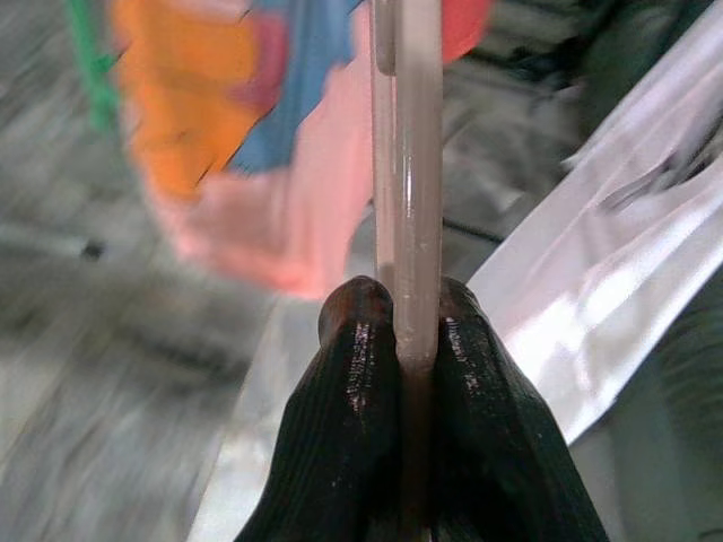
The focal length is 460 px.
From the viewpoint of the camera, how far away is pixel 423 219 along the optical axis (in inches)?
2.53

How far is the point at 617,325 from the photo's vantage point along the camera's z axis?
14.55 inches

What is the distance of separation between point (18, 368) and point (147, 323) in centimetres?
20.7

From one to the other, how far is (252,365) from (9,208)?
59.4 centimetres

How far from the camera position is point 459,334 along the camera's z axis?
0.067m

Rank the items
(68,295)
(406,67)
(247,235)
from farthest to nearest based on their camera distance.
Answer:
(68,295) > (247,235) > (406,67)

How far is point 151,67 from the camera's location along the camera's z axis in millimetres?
330

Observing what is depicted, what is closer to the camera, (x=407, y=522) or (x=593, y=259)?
(x=407, y=522)

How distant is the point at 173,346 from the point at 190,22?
0.629m

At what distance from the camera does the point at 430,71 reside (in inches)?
2.46

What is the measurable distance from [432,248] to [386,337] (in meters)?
0.015

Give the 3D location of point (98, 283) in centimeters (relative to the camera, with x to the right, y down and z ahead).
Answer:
(-49.6, 3.3, 85.6)

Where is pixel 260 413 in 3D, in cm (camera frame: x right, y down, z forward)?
(-17.6, 25.2, 78.3)

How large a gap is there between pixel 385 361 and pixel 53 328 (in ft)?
3.051

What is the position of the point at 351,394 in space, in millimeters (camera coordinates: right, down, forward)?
(-2, 17, 60)

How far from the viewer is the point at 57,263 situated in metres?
0.861

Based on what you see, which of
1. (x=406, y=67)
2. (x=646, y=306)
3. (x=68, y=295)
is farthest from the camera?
(x=68, y=295)

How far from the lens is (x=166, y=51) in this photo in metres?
0.328

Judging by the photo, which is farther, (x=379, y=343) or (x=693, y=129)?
(x=693, y=129)

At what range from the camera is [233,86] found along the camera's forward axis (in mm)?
383

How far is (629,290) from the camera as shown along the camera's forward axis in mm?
358

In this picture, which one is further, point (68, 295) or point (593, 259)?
point (68, 295)

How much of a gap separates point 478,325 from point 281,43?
0.380 meters
